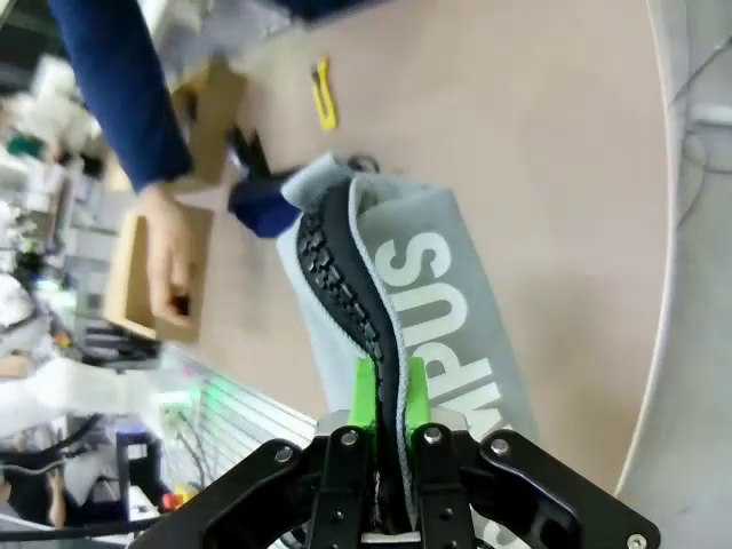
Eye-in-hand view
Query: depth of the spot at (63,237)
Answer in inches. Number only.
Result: 72.5
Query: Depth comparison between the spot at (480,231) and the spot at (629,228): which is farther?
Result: spot at (480,231)
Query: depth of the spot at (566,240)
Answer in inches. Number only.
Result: 13.3
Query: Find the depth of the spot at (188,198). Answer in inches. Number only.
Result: 31.4
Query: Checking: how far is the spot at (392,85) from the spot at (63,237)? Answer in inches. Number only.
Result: 85.0
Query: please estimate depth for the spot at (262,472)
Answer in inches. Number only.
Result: 3.7
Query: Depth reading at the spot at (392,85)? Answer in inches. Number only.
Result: 19.2
